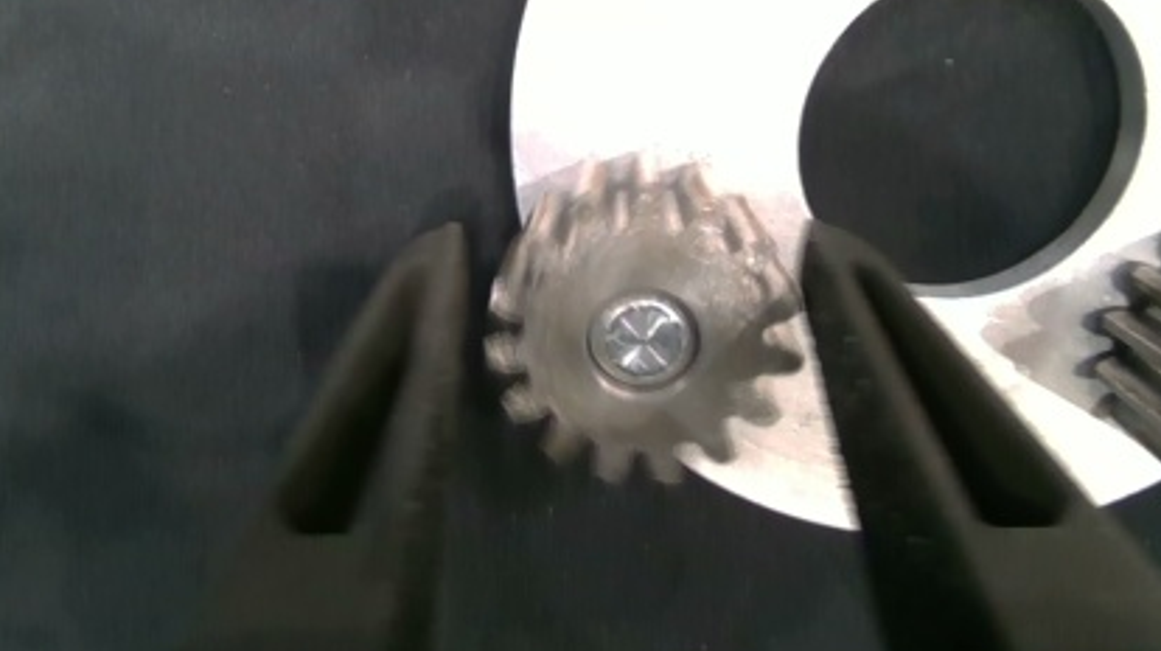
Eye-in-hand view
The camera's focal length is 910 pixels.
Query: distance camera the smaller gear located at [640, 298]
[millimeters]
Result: 115 millimeters from the camera.
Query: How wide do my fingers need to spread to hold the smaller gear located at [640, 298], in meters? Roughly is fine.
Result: The smaller gear located at [640, 298]: about 0.04 meters.
